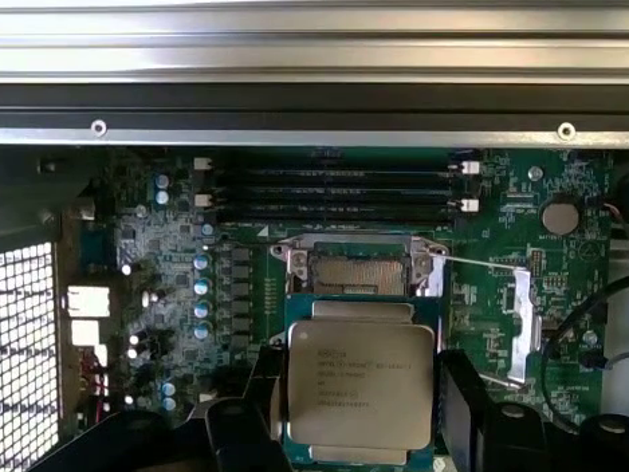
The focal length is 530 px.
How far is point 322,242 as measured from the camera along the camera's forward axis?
0.311m

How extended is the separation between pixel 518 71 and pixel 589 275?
0.128 m

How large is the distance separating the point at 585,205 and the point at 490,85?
0.185m

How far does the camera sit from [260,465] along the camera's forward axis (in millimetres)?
84

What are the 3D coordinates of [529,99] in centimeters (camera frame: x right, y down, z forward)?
(6.1, -3.9, 14.7)

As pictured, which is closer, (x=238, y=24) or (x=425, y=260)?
(x=425, y=260)

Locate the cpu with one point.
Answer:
(358,385)

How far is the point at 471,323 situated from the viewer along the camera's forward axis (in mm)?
312

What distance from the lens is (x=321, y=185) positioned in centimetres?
30.8

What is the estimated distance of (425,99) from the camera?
0.491 feet

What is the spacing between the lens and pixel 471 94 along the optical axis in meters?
0.148

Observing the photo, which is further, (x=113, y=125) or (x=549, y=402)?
(x=549, y=402)

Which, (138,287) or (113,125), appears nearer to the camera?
(113,125)

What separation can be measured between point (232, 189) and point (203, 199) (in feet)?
0.068

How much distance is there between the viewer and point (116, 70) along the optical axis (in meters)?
0.325

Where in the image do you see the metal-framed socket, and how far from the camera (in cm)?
(358, 272), 30.9 cm

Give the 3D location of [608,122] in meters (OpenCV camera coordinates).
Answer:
(0.084, -0.032, 0.147)

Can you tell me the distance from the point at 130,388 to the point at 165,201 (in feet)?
0.386

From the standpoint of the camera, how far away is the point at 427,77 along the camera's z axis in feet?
1.041
